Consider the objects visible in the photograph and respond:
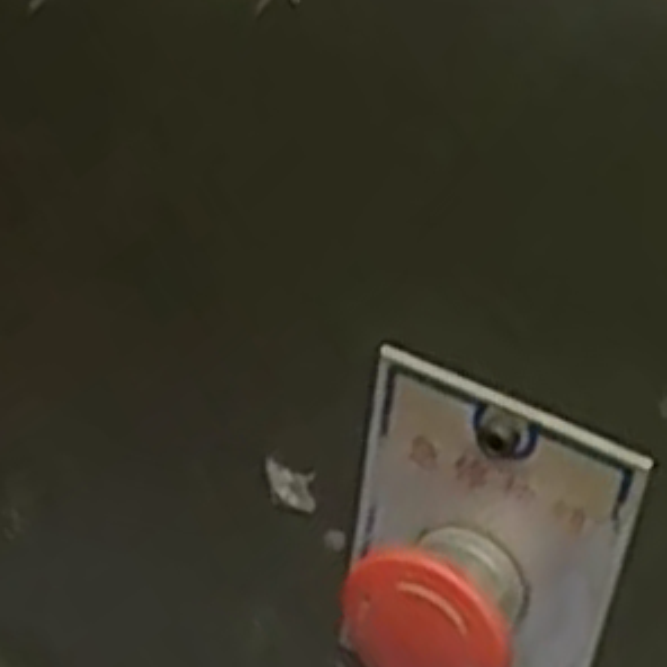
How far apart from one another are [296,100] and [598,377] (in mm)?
80

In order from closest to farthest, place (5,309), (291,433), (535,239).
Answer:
(535,239)
(291,433)
(5,309)

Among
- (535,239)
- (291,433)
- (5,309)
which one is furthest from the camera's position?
(5,309)

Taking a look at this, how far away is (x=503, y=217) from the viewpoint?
0.947 feet

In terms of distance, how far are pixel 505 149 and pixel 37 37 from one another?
0.11 metres

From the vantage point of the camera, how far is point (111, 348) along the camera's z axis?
0.37m

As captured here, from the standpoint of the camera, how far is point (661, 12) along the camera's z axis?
0.25 meters

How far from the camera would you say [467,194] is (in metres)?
0.29

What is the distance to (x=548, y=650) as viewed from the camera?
330mm

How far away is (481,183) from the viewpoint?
11.34 inches

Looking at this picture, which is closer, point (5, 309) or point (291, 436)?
point (291, 436)

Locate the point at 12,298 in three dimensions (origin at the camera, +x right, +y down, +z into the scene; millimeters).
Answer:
(-84, -9, 391)

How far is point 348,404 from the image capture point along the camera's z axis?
1.070 ft

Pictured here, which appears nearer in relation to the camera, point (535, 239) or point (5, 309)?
point (535, 239)

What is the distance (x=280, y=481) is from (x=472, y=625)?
0.211ft

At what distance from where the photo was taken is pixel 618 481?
0.980 ft

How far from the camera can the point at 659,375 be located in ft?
0.93

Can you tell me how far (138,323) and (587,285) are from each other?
119 millimetres

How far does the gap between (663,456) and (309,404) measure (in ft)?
0.27

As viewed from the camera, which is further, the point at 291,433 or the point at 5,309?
the point at 5,309

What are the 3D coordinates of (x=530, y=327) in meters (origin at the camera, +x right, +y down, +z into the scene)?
(0.038, -0.001, 0.295)

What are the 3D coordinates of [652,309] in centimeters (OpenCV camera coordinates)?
(5.8, -0.4, 27.8)
